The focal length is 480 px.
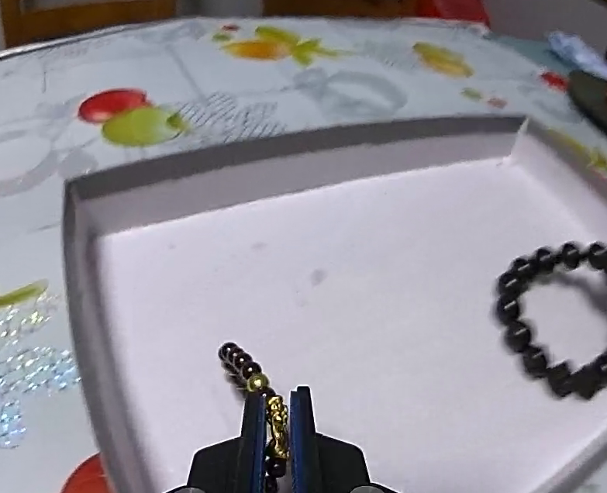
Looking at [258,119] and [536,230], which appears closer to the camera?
[536,230]

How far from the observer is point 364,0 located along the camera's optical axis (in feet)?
3.535

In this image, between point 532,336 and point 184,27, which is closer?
point 532,336

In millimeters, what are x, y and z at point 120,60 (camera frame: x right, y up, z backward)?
(-154, 163, -368)

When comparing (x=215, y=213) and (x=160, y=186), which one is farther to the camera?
(x=215, y=213)

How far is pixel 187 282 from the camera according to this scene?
0.655 ft

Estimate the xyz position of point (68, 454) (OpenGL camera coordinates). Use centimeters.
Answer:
(-8.0, -7.0, -13.7)

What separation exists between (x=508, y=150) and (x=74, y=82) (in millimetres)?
331

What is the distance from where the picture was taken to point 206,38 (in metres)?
0.421

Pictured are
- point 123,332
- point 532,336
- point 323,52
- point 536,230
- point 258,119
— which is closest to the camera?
point 123,332

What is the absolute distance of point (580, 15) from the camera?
911 millimetres

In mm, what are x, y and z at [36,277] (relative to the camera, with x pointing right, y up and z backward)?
(-120, -12, -191)

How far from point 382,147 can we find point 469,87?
0.740 ft

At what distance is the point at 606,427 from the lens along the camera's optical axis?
0.567 ft

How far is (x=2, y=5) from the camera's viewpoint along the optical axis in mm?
789

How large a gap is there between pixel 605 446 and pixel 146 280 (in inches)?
8.50

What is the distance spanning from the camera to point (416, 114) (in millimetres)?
359

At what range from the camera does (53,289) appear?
18.7 centimetres

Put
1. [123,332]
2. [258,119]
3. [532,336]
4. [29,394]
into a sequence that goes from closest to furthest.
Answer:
[29,394], [123,332], [532,336], [258,119]

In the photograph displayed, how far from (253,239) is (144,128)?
128 millimetres

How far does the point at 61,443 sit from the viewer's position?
140 millimetres

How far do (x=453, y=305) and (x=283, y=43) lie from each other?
32.4 cm

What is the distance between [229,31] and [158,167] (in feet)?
0.972
